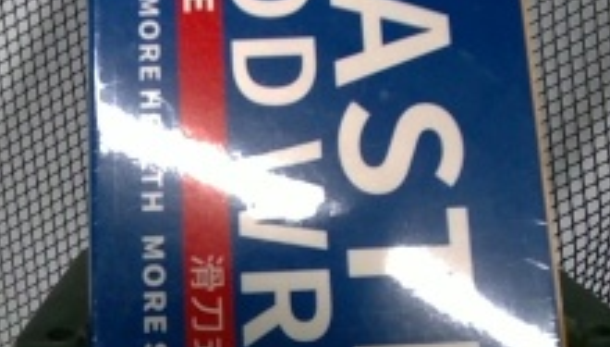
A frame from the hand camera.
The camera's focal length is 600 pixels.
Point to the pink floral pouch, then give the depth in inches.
This image doesn't seem to have a pink floral pouch in it.
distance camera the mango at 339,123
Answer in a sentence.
I can't answer that: there isn't a mango in the photo.
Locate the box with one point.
317,220
